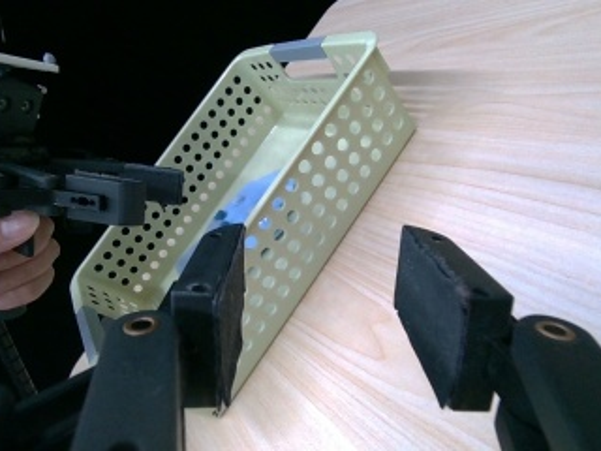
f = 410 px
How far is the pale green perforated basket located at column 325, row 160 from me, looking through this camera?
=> Roughly 27.6 centimeters
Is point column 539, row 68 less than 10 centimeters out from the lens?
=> No
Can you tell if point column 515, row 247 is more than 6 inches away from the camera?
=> Yes
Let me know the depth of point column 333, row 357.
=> Roughly 26.1 centimeters
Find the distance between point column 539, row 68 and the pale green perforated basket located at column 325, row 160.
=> Roughly 15.7 centimeters
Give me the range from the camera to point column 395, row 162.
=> Roughly 32.0 centimeters
